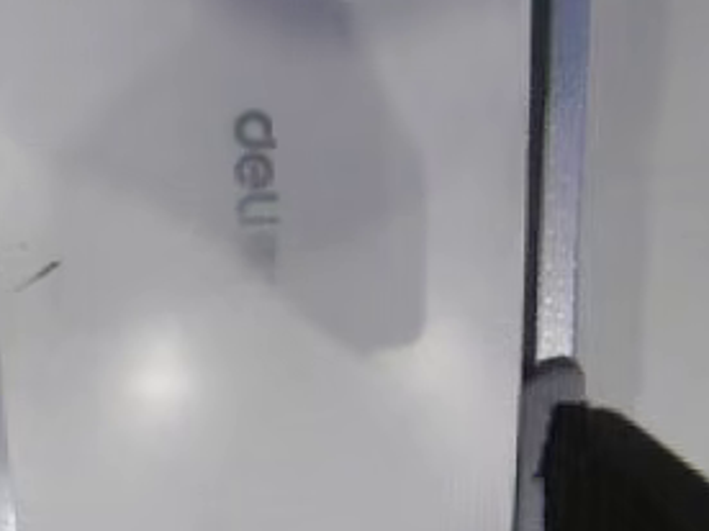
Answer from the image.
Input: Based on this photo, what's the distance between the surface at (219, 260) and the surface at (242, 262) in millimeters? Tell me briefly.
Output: Taking depth into account, the surface at (219, 260) and the surface at (242, 262) are 3 millimeters apart.
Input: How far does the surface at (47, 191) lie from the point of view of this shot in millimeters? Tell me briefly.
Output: The z-distance from the camera to the surface at (47, 191) is 140 millimeters.
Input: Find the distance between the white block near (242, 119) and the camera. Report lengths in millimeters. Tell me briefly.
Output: In this image, the depth of the white block near (242, 119) is roughly 141 millimeters.
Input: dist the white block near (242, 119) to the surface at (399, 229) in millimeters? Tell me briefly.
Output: The Euclidean distance from the white block near (242, 119) to the surface at (399, 229) measures 24 millimeters.
